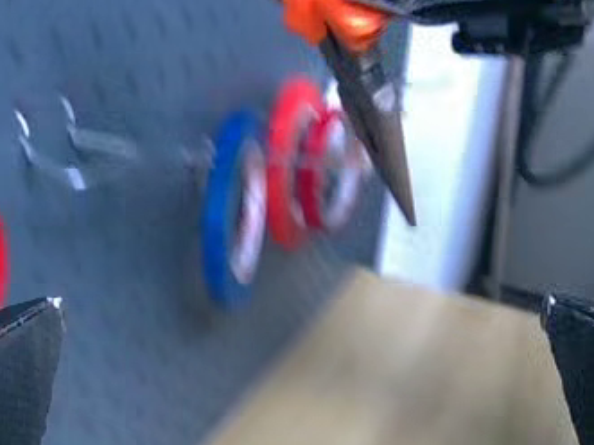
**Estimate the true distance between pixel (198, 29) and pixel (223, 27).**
0.025 m

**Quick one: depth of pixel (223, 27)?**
0.398 m

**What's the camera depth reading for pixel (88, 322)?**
0.346 m

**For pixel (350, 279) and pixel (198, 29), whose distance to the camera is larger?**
pixel (350, 279)

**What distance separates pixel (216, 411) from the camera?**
0.545 m

